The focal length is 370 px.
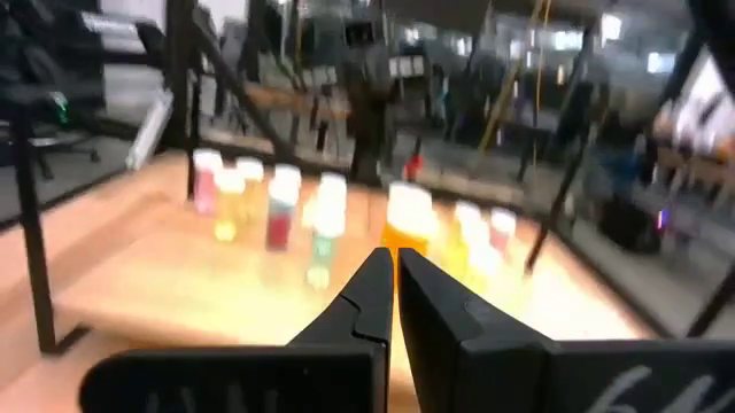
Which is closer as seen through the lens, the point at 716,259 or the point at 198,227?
the point at 198,227

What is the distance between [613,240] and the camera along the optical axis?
10.198 ft

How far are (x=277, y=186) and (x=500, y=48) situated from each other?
13.580 ft

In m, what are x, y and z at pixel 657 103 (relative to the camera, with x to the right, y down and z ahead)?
(2.828, -0.969, 3.569)

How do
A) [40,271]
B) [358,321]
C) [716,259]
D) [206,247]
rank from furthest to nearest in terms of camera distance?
[716,259] > [206,247] > [40,271] > [358,321]

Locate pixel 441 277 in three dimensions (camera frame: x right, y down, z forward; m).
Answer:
(0.017, 0.016, 0.084)

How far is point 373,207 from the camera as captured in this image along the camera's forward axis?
2.039ft

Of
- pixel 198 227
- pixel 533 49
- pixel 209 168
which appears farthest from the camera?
pixel 533 49

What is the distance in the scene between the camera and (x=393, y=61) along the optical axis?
524 mm

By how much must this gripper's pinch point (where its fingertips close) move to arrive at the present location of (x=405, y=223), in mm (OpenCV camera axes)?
(26, -2, 220)

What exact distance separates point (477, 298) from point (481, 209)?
68.9cm

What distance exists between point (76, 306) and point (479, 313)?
268 millimetres

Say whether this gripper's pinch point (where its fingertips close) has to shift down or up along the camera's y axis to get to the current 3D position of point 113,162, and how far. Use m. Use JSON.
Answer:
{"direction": "up", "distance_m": 0.081}

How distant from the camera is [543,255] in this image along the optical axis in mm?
591

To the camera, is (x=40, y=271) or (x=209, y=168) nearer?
(x=40, y=271)

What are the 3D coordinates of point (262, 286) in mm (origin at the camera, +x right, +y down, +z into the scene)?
(-81, 65, 297)

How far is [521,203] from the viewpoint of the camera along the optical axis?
30.12 inches

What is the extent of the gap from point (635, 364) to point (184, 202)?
16.40 inches

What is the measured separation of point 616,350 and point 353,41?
0.553 meters

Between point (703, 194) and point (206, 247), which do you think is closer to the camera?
point (206, 247)

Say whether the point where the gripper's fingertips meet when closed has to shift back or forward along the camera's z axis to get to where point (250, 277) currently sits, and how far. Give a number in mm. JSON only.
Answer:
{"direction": "forward", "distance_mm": 195}

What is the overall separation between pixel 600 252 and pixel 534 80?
6.496 ft

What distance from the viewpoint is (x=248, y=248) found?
340mm

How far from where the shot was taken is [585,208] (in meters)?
3.602

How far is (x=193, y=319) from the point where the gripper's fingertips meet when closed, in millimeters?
197

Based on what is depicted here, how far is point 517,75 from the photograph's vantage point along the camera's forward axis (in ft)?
12.814

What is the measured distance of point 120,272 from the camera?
10.77 inches
